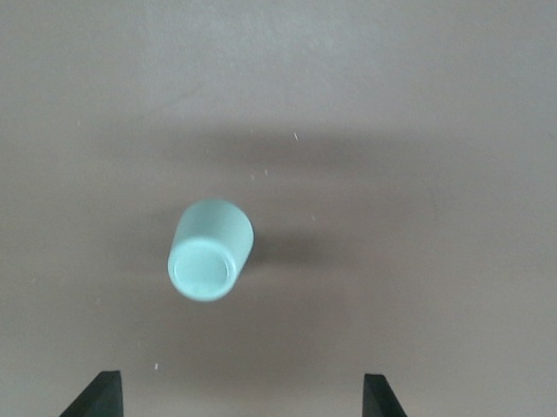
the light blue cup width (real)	63 mm
